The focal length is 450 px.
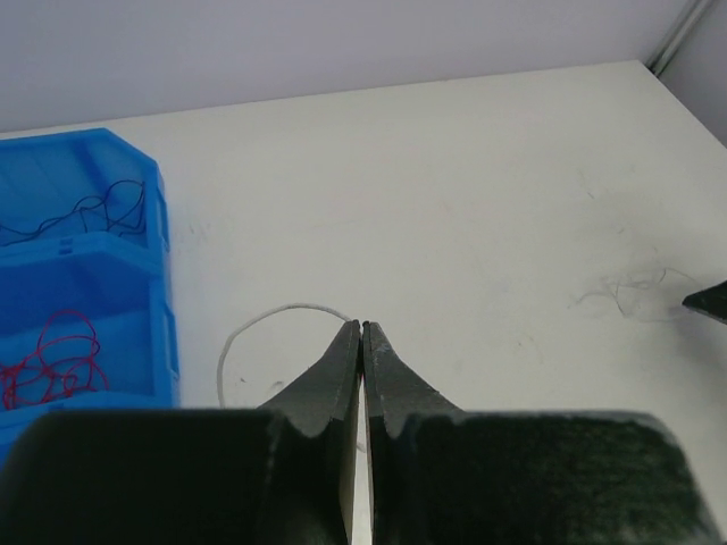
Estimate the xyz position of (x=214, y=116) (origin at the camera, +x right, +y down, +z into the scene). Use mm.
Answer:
(-224, -239, 649)

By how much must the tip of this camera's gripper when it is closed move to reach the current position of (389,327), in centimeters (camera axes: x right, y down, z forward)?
(2.6, 3.6, 34.4)

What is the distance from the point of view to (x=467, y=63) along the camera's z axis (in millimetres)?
731

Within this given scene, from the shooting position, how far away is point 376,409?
7.8cm

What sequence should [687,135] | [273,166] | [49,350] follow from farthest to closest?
[687,135], [273,166], [49,350]

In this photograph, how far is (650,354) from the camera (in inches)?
19.91

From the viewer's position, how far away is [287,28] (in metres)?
0.598

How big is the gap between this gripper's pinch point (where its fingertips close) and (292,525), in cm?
10.8

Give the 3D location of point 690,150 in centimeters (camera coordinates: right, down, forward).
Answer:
(51.7, -20.7, 70.5)

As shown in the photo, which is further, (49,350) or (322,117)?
(322,117)

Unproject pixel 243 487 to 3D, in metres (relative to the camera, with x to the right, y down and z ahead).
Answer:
(-0.008, 0.014, 0.030)

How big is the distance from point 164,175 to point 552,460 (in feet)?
2.089

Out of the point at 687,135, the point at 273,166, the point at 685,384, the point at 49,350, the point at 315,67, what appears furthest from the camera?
the point at 687,135

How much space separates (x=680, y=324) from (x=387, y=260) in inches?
14.20

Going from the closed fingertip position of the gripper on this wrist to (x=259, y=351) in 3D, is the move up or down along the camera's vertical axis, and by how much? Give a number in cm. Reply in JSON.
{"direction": "down", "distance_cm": 5.8}

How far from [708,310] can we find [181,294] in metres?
0.582

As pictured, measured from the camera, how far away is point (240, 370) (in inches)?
17.92

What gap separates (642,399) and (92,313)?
59.2 cm

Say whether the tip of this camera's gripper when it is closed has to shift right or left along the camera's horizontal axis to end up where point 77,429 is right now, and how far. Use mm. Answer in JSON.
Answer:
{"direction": "left", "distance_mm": 20}

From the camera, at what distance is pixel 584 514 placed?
2.9cm

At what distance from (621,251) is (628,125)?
27.7 centimetres

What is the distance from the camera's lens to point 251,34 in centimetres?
59.1

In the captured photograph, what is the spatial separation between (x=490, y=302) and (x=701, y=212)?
0.375 metres

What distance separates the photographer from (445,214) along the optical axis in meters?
0.587

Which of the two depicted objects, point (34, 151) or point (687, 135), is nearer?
point (34, 151)

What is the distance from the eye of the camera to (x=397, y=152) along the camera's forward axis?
64.0 centimetres
